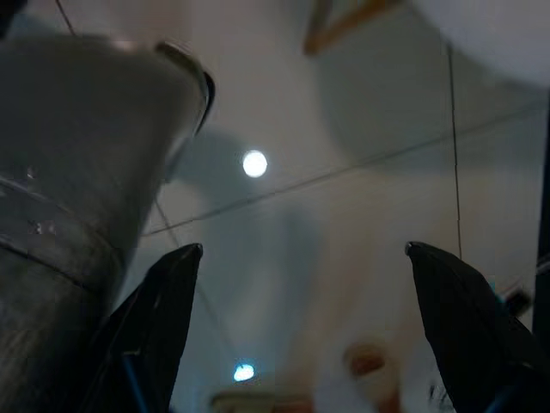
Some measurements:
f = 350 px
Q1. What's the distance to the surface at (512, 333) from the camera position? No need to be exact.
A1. Its depth is about 3 in.

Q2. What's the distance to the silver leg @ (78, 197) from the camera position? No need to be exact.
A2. Its depth is about 4 in.

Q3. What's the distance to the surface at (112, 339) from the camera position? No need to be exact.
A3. Its depth is about 3 in.

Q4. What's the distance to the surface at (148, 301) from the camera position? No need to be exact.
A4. Its depth is about 3 in.

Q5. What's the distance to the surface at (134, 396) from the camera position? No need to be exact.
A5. Its depth is about 3 in.

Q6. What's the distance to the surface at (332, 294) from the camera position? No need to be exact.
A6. Its depth is about 33 in.

